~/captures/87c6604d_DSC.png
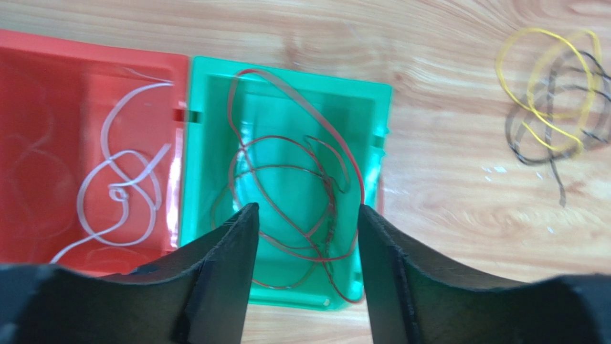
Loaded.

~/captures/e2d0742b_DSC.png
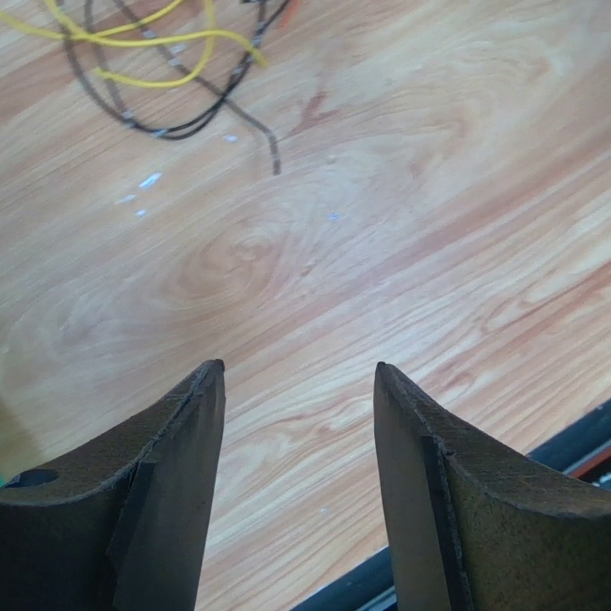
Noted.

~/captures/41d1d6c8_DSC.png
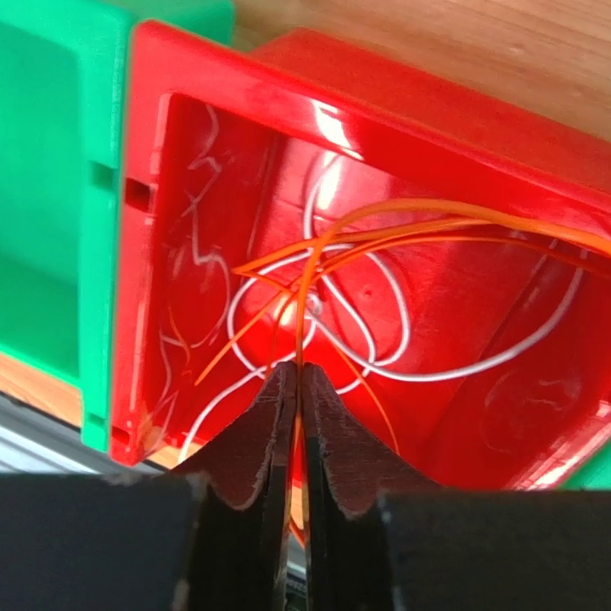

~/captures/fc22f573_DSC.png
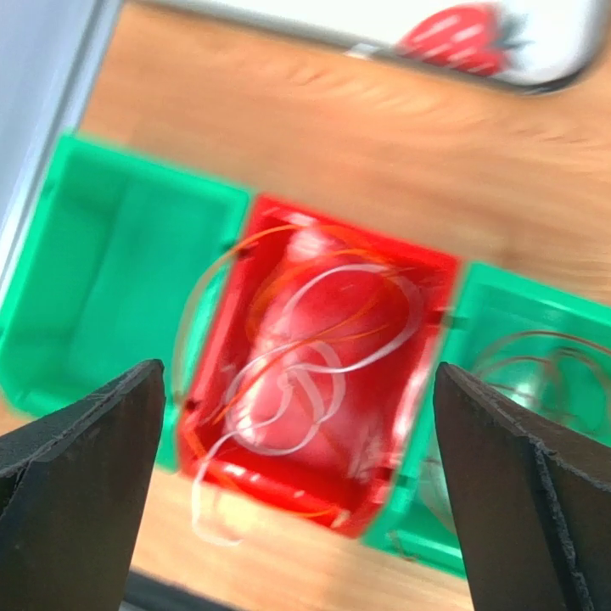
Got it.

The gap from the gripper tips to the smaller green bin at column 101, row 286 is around 0.28 m.
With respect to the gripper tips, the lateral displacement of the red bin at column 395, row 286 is 0.06 m to the right.
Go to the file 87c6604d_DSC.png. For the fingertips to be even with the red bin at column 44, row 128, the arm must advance 0.09 m.
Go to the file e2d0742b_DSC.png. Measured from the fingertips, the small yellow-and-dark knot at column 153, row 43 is 0.15 m away.
